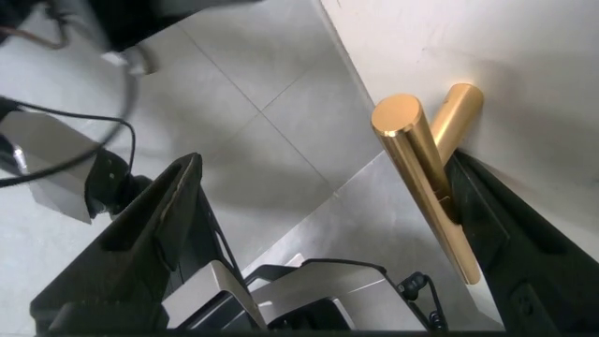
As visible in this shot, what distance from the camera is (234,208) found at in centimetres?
78.3

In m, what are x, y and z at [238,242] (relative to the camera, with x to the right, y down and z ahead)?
(-0.174, 0.215, 0.863)

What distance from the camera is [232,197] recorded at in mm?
758

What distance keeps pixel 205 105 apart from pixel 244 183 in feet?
0.75

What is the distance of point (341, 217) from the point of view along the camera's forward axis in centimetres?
84.3

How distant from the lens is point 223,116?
2.034ft

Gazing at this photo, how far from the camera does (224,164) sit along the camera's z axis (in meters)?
0.69

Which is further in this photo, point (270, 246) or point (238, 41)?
point (270, 246)

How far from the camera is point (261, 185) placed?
0.77 meters

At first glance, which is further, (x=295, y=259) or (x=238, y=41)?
(x=295, y=259)

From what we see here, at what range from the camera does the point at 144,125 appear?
583 mm

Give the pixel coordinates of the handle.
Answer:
(426, 187)

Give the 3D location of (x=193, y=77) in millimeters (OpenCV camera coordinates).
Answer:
(-194, -165, 556)

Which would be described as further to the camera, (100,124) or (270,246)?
(270,246)

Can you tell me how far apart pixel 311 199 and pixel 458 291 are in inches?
16.11

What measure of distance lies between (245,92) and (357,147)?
0.34 m

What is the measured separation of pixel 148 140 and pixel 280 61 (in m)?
0.30

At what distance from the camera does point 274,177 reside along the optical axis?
2.511 ft
